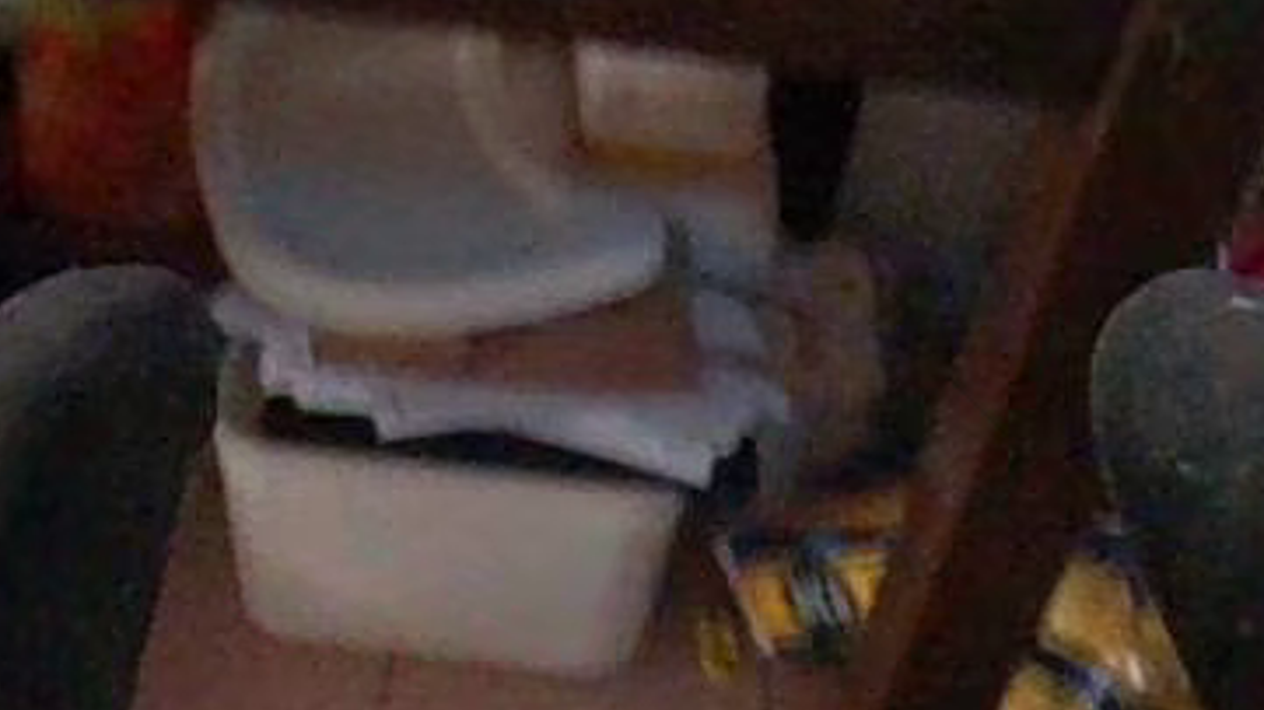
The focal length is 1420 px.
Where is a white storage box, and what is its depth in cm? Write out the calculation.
Location: (362, 547)
Endpoints: (223, 480), (647, 614)
Apparent size = √((647 − 223)² + (614 − 480)²) = 445 px
Actual size ≈ 29.7 cm
Distance = focal length × actual size / apparent size = 1420 × 29.7 / 445 = 94.8 cm
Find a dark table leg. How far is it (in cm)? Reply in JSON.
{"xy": [1139, 173], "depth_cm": 51.0}
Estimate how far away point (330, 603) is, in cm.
97.5
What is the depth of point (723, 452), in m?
0.88
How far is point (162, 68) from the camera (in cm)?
102.5
